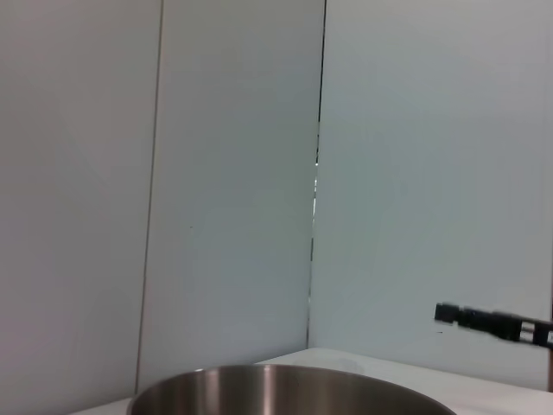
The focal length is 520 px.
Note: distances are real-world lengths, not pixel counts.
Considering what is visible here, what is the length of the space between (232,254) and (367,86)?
38.4cm

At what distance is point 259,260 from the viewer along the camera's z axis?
83.2cm

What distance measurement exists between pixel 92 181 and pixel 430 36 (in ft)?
1.93

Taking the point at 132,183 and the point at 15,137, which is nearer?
the point at 15,137

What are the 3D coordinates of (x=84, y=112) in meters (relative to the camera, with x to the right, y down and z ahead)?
(-0.202, -0.105, 0.574)

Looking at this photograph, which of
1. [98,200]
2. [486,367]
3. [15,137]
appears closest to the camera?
[15,137]

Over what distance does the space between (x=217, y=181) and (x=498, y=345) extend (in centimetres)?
47.6

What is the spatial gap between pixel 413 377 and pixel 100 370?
44.4 cm

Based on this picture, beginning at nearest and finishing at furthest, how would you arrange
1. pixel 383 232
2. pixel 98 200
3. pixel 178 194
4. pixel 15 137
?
pixel 15 137
pixel 98 200
pixel 178 194
pixel 383 232

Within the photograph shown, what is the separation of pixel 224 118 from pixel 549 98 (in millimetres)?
465

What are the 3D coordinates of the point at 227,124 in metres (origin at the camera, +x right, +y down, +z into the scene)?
(-0.062, -0.123, 0.761)

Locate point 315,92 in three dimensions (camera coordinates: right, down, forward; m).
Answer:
(0.081, -0.212, 0.948)

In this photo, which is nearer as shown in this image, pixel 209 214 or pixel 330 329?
pixel 209 214

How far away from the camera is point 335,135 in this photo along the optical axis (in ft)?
3.10

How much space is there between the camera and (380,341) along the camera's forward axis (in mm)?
878

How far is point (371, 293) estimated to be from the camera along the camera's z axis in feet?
2.92

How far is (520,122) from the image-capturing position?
0.78 m

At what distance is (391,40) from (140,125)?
1.588 ft

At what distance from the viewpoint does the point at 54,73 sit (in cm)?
54.4

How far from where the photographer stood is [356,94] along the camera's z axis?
927 mm

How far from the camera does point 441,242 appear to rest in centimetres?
83.0

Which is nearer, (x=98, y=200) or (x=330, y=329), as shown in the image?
(x=98, y=200)

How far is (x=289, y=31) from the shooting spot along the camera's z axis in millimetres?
877
